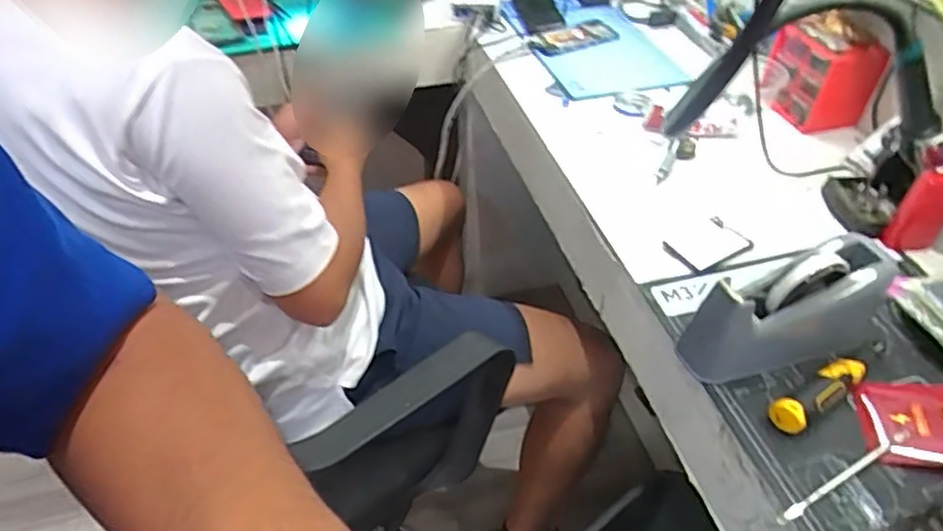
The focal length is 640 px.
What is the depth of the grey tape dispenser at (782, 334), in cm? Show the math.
Edge pixels: (678, 356), (899, 272)
Real size across the view ≈ 23.5 cm
Size in the image = sqrt((899 - 678)^2 + (356 - 272)^2) = 236 px
Depth = focal length * real size / size in the image = 640 * 23.5 / 236 = 63.7 cm
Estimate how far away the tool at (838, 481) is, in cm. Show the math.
Edge pixels: (778, 522), (889, 446)
Real size across the view ≈ 11.8 cm
Size in the image = sqrt((889 - 778)^2 + (522 - 446)^2) = 135 px
Depth = focal length * real size / size in the image = 640 * 11.8 / 135 = 55.9 cm
